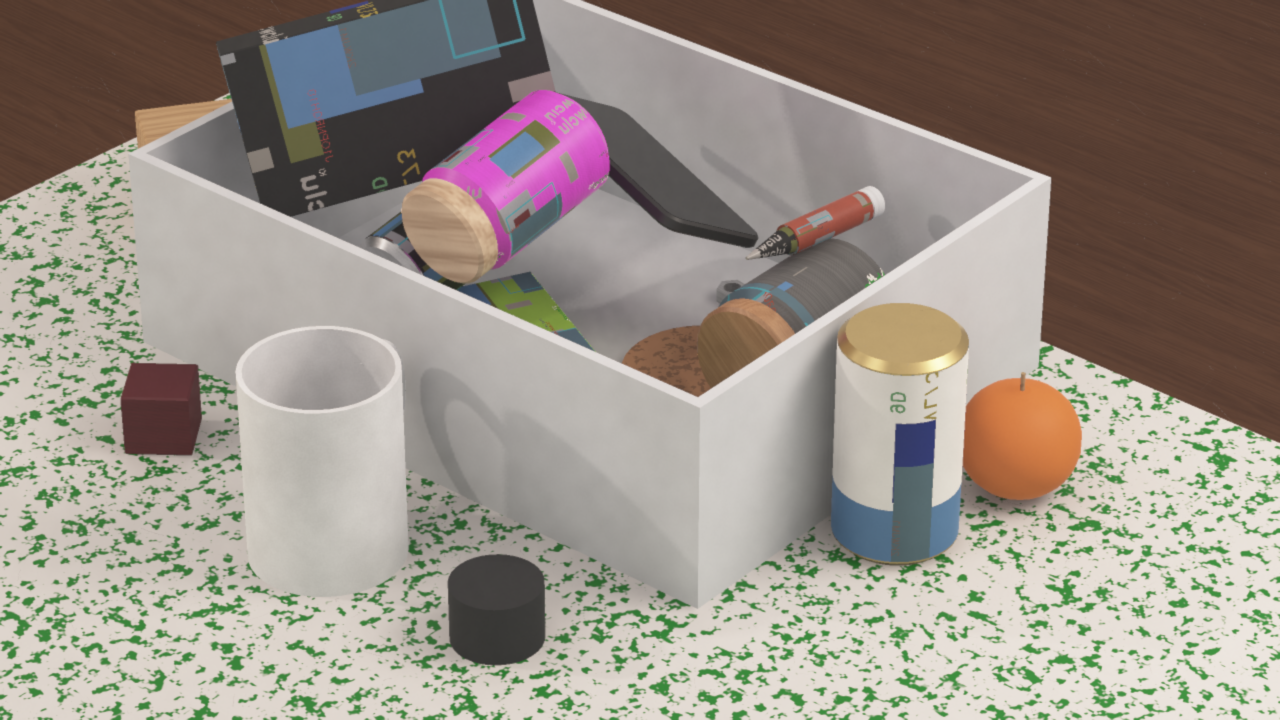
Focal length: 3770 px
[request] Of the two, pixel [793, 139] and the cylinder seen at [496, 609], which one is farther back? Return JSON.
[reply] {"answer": "pixel [793, 139]"}
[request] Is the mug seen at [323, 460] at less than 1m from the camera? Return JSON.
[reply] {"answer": false}
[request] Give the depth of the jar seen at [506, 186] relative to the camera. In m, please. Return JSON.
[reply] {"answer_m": 1.98}
